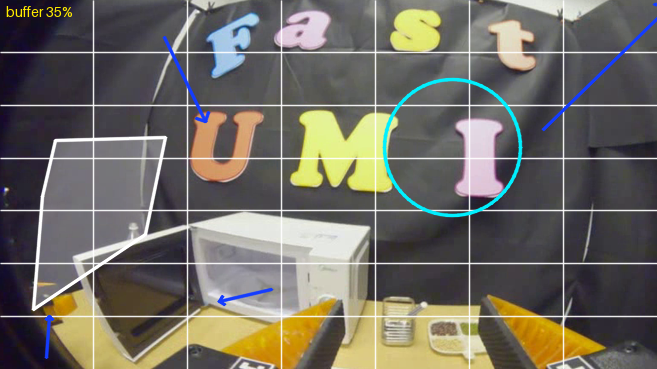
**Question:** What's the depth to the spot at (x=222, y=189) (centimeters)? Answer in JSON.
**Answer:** {"answer_cm": 95.3}

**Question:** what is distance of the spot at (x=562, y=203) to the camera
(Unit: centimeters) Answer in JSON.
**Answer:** {"answer_cm": 62.0}

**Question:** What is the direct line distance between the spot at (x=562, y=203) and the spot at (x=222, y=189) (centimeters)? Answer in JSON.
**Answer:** {"answer_cm": 116.8}

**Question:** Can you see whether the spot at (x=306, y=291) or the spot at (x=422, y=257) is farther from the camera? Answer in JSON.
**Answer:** {"answer": "spot at (x=422, y=257)"}

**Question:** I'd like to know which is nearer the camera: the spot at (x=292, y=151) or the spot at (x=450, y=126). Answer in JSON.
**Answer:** {"answer": "spot at (x=450, y=126)"}

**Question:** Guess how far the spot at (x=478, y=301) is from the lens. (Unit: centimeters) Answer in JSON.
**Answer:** {"answer_cm": 69.6}

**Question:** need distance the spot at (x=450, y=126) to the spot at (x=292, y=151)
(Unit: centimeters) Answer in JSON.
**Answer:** {"answer_cm": 51.4}

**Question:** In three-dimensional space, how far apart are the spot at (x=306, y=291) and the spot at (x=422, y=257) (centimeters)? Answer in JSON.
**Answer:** {"answer_cm": 40.4}

